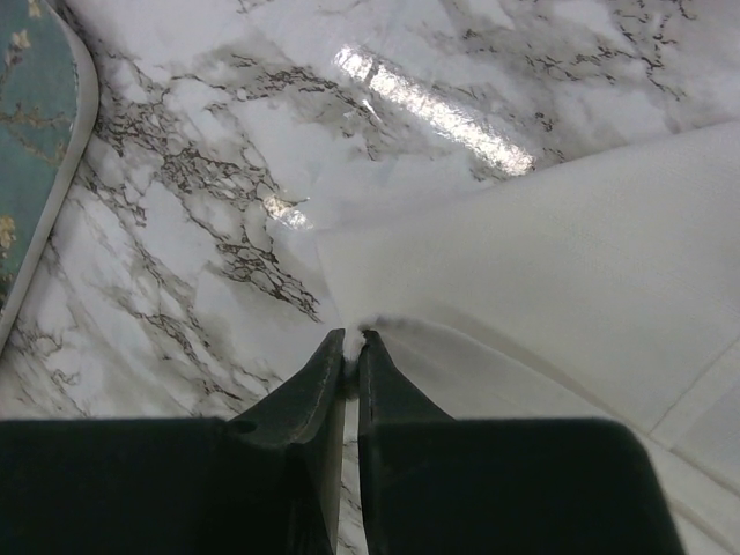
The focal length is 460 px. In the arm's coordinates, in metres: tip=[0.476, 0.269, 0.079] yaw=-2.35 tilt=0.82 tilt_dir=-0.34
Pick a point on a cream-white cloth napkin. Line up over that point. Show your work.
Cream-white cloth napkin: pixel (571, 288)
Going straight down, the gripper lands at: (404, 312)
Offset right in the picture ~ 0.064 m
Offset up in the picture ~ 0.014 m
Picture right, in the arm's axes = (cos(yaw), sin(yaw)) = (cos(-2.35), sin(-2.35)) = (-0.703, -0.711)
Picture up, in the arm's axes = (-sin(yaw), cos(yaw)) = (0.711, -0.703)
Move = offset right * picture right + offset up * picture up = 0.064 * (-0.703, -0.711) + 0.014 * (0.711, -0.703) = (-0.035, -0.055) m
Target = tip + move = (0.476, 0.269) + (-0.035, -0.055) = (0.441, 0.214) m
Length of the move = sqrt((-0.035)**2 + (-0.055)**2) = 0.065 m
Lined up already (within 0.02 m)? 0.065 >= 0.02, so no
